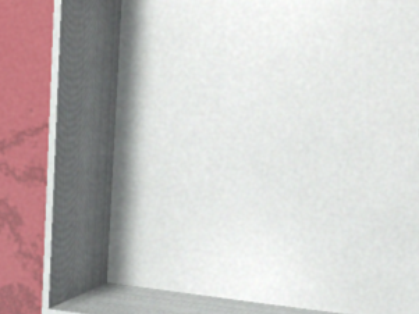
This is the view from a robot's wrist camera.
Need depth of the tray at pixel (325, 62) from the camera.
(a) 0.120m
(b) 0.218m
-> (b)
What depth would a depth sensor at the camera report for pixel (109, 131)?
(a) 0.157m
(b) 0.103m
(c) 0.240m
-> (c)
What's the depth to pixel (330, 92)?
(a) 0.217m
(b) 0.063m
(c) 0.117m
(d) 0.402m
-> (a)
